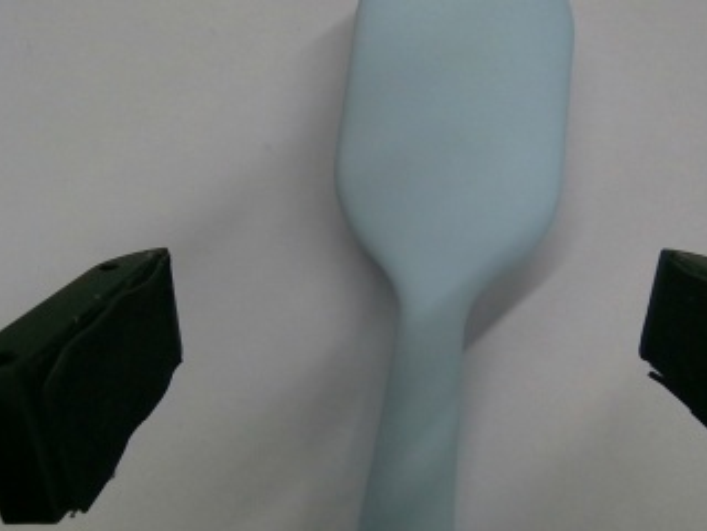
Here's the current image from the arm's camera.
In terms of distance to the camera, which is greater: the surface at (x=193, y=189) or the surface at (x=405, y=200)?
the surface at (x=193, y=189)
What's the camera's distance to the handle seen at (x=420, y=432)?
13.6 cm
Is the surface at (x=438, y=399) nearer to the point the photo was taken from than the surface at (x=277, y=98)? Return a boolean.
true
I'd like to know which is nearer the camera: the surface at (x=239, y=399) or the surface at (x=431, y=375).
the surface at (x=431, y=375)
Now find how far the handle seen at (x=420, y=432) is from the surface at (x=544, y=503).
6.0 cm
